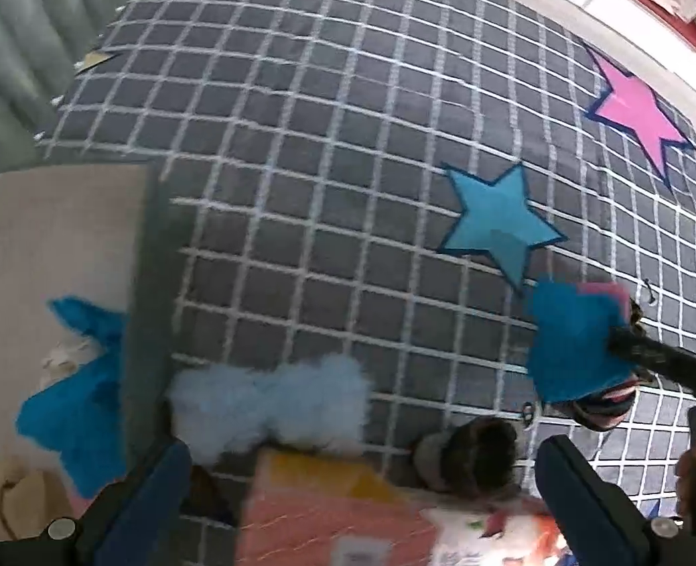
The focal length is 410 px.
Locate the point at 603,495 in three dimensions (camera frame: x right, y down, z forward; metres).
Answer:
(0.057, 0.046, 0.069)

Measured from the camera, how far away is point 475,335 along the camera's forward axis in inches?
12.26

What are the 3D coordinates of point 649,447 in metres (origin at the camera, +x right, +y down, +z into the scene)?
(0.316, 0.165, 0.319)

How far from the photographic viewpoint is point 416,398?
293mm

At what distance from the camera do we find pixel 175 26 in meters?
0.33

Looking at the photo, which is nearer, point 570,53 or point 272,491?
point 272,491

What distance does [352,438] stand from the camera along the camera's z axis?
24.4 cm

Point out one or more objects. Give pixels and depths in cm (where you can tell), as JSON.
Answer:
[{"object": "pink carton", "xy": [333, 562], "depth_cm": 12.6}, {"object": "blue star", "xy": [497, 231], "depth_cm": 33.6}, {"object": "pink star", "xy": [638, 117], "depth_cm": 41.3}, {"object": "blue cloth", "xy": [567, 348]}]

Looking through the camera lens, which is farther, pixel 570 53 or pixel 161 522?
pixel 570 53

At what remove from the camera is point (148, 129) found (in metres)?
0.30

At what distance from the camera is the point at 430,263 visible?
31.8 centimetres

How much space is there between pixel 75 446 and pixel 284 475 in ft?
0.41

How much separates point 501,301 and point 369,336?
0.381ft

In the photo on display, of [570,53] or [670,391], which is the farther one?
[570,53]

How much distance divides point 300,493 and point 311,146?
0.858ft

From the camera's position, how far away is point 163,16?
12.92 inches

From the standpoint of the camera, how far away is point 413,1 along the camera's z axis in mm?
380

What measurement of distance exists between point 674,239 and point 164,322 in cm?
53.4
